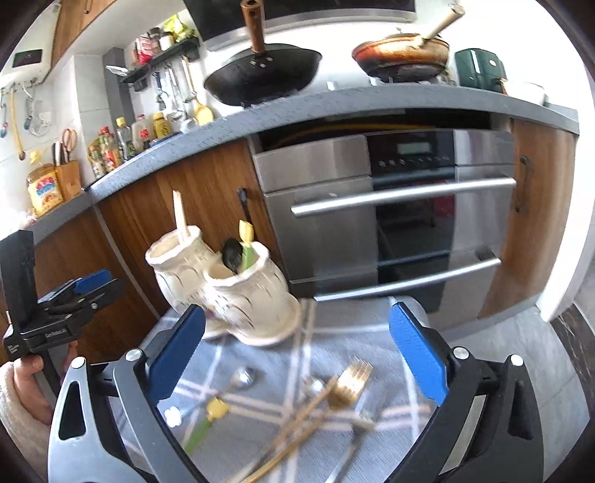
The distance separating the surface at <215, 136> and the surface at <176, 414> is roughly 17 in.
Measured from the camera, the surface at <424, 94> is 11 in away.
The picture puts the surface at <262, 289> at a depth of 10 in.
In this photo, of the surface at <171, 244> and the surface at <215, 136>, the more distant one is the surface at <215, 136>.
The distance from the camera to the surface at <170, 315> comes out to 15 in.
